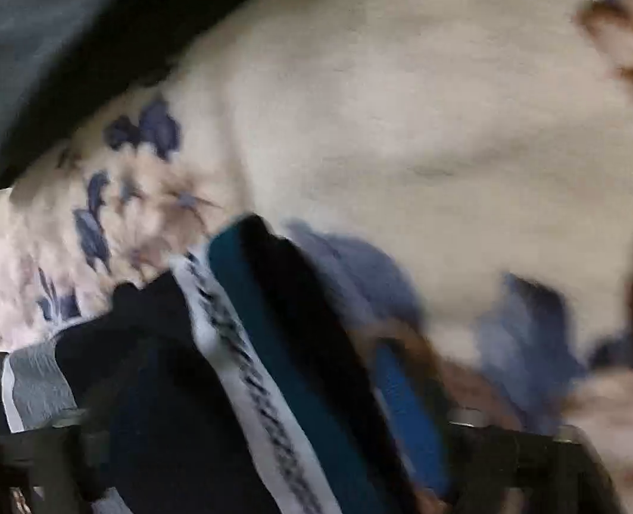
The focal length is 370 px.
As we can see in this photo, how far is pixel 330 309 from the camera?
131mm

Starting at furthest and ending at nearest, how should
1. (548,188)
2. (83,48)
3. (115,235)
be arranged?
(115,235), (83,48), (548,188)

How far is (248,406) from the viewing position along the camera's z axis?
107mm

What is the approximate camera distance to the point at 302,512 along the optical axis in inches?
3.87

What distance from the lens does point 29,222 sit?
0.219 meters

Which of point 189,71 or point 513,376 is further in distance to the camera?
point 189,71

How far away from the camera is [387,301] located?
0.413 feet

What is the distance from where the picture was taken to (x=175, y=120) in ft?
0.493

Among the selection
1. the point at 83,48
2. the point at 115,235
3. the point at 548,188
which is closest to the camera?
the point at 548,188

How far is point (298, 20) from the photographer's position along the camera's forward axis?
0.397ft

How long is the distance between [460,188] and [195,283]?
9.0cm

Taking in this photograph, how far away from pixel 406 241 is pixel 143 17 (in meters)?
0.137

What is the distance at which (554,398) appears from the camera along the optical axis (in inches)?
4.10

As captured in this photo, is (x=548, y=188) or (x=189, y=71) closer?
(x=548, y=188)

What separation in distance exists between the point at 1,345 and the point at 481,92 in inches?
18.03

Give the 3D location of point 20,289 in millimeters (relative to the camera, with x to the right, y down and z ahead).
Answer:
(-250, 29, 239)

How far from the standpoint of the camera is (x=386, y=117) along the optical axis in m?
0.117

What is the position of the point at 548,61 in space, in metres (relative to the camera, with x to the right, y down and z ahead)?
(0.079, -0.062, 0.090)

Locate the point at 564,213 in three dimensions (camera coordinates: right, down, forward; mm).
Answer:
(80, -13, 98)

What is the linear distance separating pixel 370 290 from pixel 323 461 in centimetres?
6.0

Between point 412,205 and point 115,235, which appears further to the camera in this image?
point 115,235

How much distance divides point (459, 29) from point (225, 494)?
175 millimetres

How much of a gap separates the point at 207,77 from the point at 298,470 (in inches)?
6.12
